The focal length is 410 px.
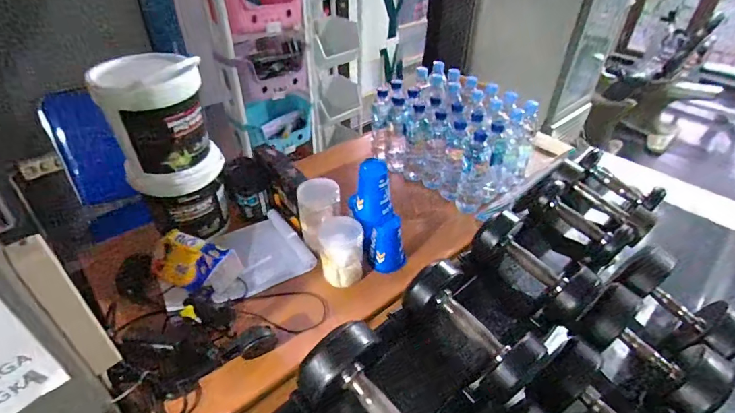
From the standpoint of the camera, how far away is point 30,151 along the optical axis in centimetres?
140.4

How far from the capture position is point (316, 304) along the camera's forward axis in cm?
83.6

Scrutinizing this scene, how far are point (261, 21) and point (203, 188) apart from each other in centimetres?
95.6

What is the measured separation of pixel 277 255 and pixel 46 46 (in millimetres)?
1120

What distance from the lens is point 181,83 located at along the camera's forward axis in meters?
0.79

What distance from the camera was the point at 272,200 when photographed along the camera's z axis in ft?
3.31

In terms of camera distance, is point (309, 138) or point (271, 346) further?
point (309, 138)

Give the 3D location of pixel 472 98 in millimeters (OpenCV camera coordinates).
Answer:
(285, -294, 1119)

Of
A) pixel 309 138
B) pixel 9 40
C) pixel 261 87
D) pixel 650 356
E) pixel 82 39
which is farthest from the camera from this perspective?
pixel 309 138

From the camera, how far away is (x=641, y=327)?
108.6cm

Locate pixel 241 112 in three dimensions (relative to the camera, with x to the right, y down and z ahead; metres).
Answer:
(-0.528, -0.393, 1.758)

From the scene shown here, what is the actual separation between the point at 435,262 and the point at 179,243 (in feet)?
1.81

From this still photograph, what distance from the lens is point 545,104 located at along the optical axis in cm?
224.8

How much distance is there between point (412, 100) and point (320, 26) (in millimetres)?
1122

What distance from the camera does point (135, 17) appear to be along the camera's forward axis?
148.3 centimetres

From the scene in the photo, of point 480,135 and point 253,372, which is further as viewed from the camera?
point 480,135

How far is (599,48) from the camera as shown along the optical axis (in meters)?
2.41

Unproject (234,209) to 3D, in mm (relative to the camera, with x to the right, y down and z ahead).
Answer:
(-326, 7, 1025)

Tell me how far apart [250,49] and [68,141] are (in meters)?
0.72

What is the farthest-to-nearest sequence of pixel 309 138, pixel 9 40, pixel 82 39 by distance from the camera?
pixel 309 138 > pixel 82 39 > pixel 9 40

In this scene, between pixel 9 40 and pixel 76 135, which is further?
pixel 76 135

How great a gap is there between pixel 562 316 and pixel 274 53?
4.788 feet

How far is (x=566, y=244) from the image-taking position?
2.989ft
